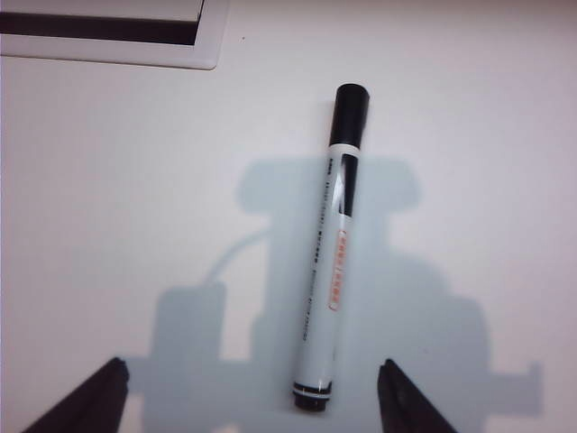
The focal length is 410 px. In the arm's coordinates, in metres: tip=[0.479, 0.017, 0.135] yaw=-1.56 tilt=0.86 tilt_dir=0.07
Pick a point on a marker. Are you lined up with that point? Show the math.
Marker: pixel (313, 379)
Going straight down, the gripper lands at: (289, 360)
Offset right in the image ≈ 0.011 m
Offset up in the image ≈ -0.007 m
Image right, in the arm's axes = (cos(yaw), sin(yaw)) = (cos(-1.56), sin(-1.56)) = (0.011, -1.000)
Image up, in the arm's axes = (-sin(yaw), cos(yaw)) = (1.000, 0.011)
Move = offset right × image right + offset up × image up = 0.011 × (0.011, -1.000) + (-0.007) × (1.000, 0.011) = (-0.007, -0.011) m
Target = tip + move = (0.479, 0.017) + (-0.007, -0.011) = (0.472, 0.006) m
Distance to move = √((-0.007)² + (-0.011)²) = 0.013 m
Lined up (within 0.02 m)? 0.013 < 0.02, so yes
